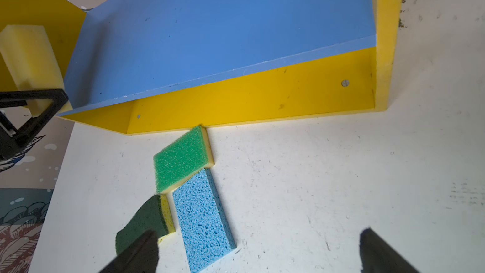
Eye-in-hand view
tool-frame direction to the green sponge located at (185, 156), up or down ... down
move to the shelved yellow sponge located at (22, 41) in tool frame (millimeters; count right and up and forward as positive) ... [-285, 51, 211]
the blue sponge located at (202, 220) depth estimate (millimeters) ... 313
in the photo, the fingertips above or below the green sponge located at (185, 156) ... below
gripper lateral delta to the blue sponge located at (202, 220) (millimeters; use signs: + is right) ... -82
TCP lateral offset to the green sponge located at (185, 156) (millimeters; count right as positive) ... -120
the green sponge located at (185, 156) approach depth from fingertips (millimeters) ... 231
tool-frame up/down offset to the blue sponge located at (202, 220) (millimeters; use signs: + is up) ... -179
